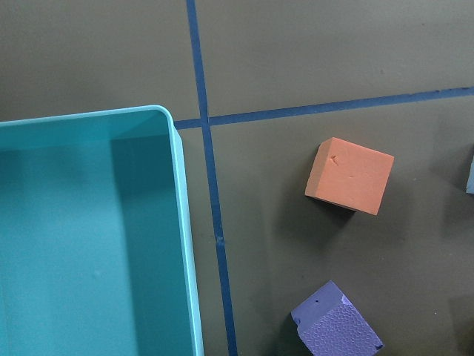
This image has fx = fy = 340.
Q1. How wide do my fingers need to spread to hold the block near (349,174)?
A1. 7.5 cm

Q2. Which is nearer to us in this shot, the teal box near (98,277) or the block near (349,174)?
A2. the block

